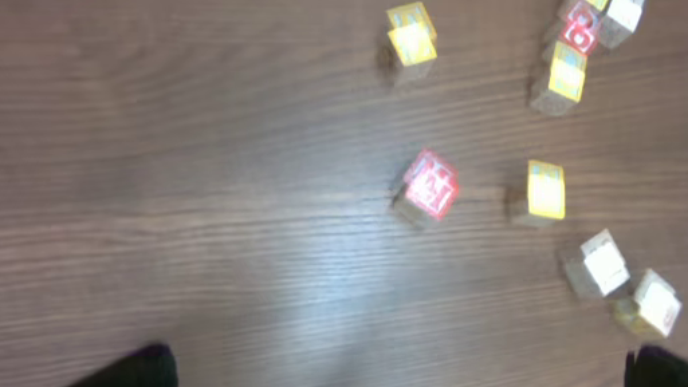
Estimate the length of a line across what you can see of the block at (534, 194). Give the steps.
Real size ~ 3.8 cm
Edge pixels: (511, 194), (563, 194)
Size in the image = 563 - 511 = 52 px
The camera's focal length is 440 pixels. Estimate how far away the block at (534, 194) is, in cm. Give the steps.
Depth = focal length * real size / size in the image = 440 * 3.8 / 52 = 32.2 cm
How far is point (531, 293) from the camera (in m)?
0.332
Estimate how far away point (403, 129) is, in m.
0.334
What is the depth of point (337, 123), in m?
0.322
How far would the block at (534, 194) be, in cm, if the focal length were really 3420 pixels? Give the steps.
Depth = focal length * real size / size in the image = 3420 * 3.8 / 52 = 249.9 cm
